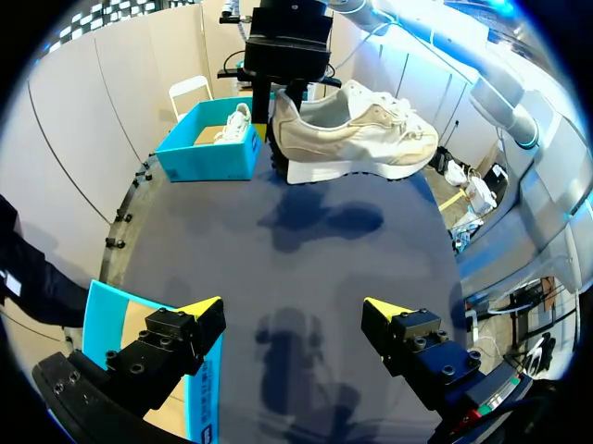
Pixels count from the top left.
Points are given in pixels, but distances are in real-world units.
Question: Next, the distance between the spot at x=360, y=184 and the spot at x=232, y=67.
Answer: 2.47 meters

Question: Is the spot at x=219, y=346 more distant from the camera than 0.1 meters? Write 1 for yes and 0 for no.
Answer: 1

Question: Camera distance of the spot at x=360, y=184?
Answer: 0.58 meters

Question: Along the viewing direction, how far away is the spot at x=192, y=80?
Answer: 1.45 meters

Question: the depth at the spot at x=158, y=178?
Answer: 1.69 meters

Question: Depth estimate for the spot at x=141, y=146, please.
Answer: 1.58 meters

